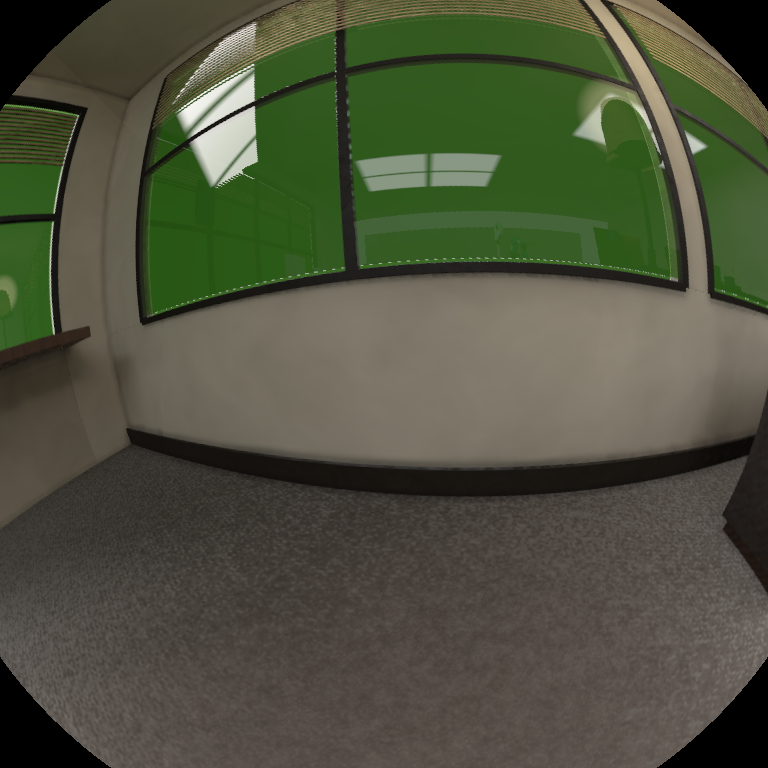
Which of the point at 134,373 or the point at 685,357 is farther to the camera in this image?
the point at 134,373

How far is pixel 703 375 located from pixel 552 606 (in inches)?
46.78

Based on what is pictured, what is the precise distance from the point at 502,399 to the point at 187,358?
1.459 m

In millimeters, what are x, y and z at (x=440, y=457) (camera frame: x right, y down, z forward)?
(219, 285, 1061)

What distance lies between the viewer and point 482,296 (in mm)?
862

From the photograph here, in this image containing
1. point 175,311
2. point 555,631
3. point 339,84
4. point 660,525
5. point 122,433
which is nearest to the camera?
point 555,631

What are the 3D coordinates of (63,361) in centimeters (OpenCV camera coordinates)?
(-210.3, -14.8, 99.2)

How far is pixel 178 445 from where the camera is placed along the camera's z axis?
4.462ft

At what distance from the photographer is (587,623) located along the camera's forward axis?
40.6 centimetres

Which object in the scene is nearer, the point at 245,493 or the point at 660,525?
the point at 660,525

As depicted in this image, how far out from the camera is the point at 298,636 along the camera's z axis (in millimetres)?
499

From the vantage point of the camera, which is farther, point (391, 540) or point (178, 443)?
point (178, 443)

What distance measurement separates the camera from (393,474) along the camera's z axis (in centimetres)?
107.2

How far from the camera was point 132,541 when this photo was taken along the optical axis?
0.706 meters

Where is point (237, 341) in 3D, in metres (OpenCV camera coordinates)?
(-0.634, -0.184, 1.108)

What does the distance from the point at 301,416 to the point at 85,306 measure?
1.858 m

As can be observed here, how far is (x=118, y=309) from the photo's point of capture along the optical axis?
1.270 m

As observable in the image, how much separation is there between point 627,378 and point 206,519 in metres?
1.768

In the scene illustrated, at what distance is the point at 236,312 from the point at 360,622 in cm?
119.9

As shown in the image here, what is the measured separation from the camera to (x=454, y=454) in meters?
1.045

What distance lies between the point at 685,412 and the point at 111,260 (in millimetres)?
3429

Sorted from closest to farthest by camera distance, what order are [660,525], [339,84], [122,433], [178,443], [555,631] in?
[555,631], [660,525], [339,84], [178,443], [122,433]

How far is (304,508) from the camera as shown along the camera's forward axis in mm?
1031
